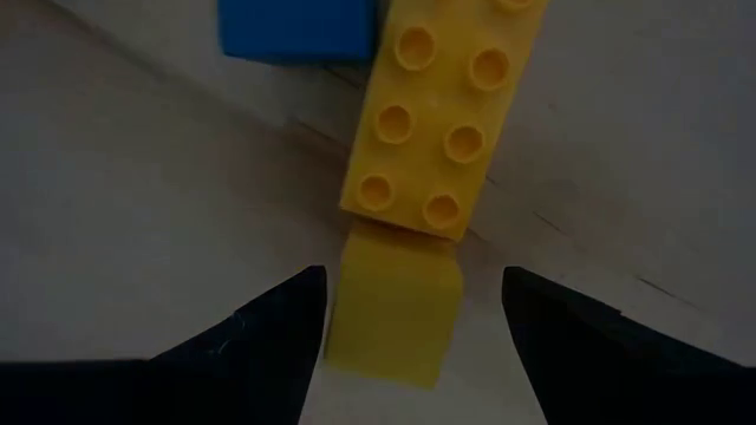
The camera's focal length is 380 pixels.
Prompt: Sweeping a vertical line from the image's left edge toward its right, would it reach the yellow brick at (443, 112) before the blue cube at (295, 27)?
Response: No

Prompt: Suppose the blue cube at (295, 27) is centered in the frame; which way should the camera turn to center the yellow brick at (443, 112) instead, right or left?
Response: Right

